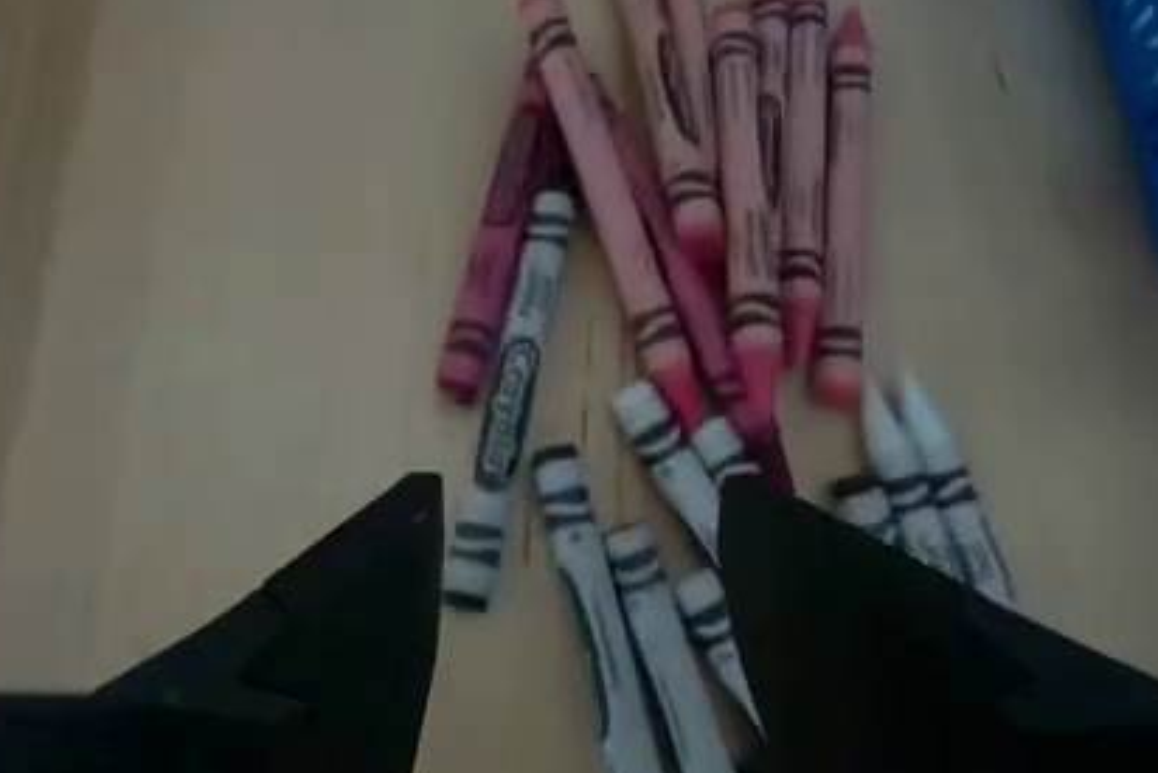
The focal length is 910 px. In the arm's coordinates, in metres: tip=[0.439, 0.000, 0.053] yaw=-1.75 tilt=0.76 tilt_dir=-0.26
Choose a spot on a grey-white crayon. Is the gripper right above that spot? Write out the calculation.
Grey-white crayon: pixel (484, 518)
Where the gripper would land: (543, 593)
Gap right in the image ≈ -0.010 m
Gap up in the image ≈ 0.011 m
Image right, in the arm's axes = (cos(yaw), sin(yaw)) = (cos(-1.75), sin(-1.75)) = (-0.178, -0.984)
Image up, in the arm's axes = (-sin(yaw), cos(yaw)) = (0.984, -0.178)
Move = gap right × image right + gap up × image up = -0.010 × (-0.178, -0.984) + 0.011 × (0.984, -0.178) = (0.013, 0.008) m
New position = tip + move = (0.439, 0.000) + (0.013, 0.008) = (0.452, 0.008) m
Length of the move = √(0.013² + 0.008²) = 0.015 m
Lined up (within 0.02 m)? 0.015 < 0.02, so yes
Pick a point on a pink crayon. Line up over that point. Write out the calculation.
Pink crayon: pixel (659, 341)
Where the gripper would land: (543, 593)
Gap right in the image ≈ 0.021 m
Gap up in the image ≈ 0.045 m
Image right, in the arm's axes = (cos(yaw), sin(yaw)) = (cos(-1.75), sin(-1.75)) = (-0.178, -0.984)
Image up, in the arm's axes = (-sin(yaw), cos(yaw)) = (0.984, -0.178)
Move = gap right × image right + gap up × image up = 0.021 × (-0.178, -0.984) + 0.045 × (0.984, -0.178) = (0.041, -0.029) m
New position = tip + move = (0.439, 0.000) + (0.041, -0.029) = (0.480, -0.029) m
Length of the move = √(0.041² + (-0.029)²) = 0.050 m
Lined up before moving (within 0.02 m)? 0.050 ≥ 0.02, so no
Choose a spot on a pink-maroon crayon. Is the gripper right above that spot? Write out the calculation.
Pink-maroon crayon: pixel (535, 141)
Where the gripper would land: (543, 593)
Gap right in the image ≈ -0.001 m
Gap up in the image ≈ 0.086 m
Image right, in the arm's axes = (cos(yaw), sin(yaw)) = (cos(-1.75), sin(-1.75)) = (-0.178, -0.984)
Image up, in the arm's axes = (-sin(yaw), cos(yaw)) = (0.984, -0.178)
Move = gap right × image right + gap up × image up = -0.001 × (-0.178, -0.984) + 0.086 × (0.984, -0.178) = (0.085, -0.014) m
New position = tip + move = (0.439, 0.000) + (0.085, -0.014) = (0.524, -0.014) m
Length of the move = √(0.085² + (-0.014)²) = 0.086 m
Lined up (within 0.02 m)? 0.086 ≥ 0.02, so no
